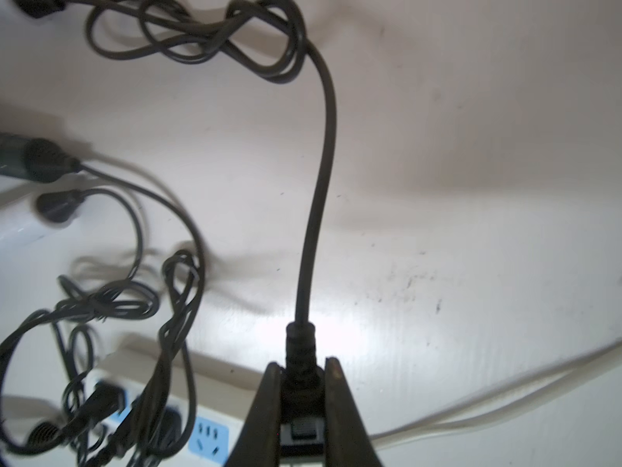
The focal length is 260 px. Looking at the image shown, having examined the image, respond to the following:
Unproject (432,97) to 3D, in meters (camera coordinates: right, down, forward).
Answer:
(0.070, -0.074, 0.154)

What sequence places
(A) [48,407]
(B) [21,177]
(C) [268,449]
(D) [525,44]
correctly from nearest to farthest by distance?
(C) [268,449] → (D) [525,44] → (B) [21,177] → (A) [48,407]

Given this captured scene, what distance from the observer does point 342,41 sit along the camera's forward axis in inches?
6.15

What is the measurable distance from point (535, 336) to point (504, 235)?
0.201 feet

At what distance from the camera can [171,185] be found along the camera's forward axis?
0.192m

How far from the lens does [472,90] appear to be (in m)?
0.151

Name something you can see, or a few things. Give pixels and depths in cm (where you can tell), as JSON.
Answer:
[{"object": "black plug", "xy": [300, 382], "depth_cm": 8.4}, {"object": "cord", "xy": [326, 161]}]

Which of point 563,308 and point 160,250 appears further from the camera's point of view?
point 160,250

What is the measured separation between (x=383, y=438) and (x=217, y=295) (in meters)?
0.158

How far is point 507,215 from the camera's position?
0.158 metres

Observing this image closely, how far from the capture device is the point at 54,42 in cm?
18.8

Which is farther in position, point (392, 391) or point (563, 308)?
point (392, 391)

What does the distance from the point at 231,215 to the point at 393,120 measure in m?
0.122

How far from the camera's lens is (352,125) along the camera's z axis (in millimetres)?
163

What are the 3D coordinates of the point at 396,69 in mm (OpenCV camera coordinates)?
(50, -90, 155)

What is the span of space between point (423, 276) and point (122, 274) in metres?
0.238

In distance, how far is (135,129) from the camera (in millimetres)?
190

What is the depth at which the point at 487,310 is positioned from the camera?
16.9cm
